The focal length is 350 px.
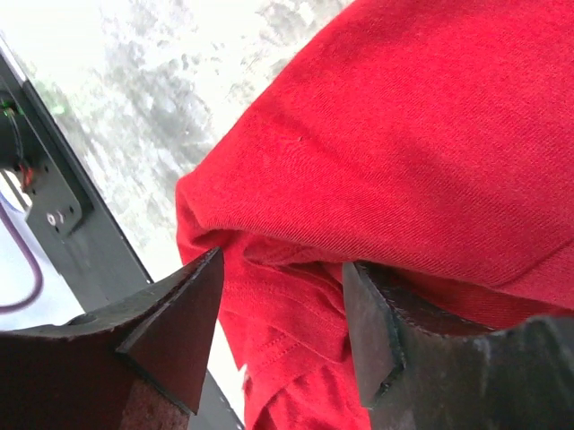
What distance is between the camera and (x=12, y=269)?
41.5 cm

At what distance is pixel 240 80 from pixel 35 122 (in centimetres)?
21.1

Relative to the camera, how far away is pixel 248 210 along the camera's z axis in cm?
11.9

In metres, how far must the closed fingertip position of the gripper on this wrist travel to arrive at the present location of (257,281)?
0.040

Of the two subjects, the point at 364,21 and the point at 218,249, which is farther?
the point at 218,249

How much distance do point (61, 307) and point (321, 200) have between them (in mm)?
387

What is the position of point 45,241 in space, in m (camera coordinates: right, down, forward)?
(-0.245, 0.028, 0.344)

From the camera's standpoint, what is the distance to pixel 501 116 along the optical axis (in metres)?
0.087

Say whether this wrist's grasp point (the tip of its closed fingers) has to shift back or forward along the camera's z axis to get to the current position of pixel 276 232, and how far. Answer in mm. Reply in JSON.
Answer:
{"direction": "back", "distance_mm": 33}

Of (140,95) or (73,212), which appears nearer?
(140,95)

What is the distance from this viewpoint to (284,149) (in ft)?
0.383

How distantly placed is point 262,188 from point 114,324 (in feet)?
0.206

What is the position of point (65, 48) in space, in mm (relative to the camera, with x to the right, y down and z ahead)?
(-164, -118, 250)

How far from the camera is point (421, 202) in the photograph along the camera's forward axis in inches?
3.81

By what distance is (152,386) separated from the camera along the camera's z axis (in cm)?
7.8

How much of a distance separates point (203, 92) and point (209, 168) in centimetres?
8.6

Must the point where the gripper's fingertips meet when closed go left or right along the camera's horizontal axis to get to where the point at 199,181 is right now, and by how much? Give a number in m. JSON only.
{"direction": "left", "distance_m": 0.030}

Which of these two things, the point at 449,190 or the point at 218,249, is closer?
the point at 449,190

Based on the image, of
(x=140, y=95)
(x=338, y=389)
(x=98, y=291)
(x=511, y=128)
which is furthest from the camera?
(x=98, y=291)

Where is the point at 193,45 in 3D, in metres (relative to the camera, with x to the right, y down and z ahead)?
(-0.055, -0.092, 0.192)

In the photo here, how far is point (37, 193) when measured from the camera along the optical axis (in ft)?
1.030

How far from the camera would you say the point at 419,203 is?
9.7cm

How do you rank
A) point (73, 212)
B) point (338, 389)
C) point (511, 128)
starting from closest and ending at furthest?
1. point (511, 128)
2. point (338, 389)
3. point (73, 212)

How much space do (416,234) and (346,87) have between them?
0.049 metres

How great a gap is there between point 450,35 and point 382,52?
0.019 metres

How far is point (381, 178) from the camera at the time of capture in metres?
0.102

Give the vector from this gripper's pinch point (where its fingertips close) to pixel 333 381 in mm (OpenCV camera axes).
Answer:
(28, 77, 50)
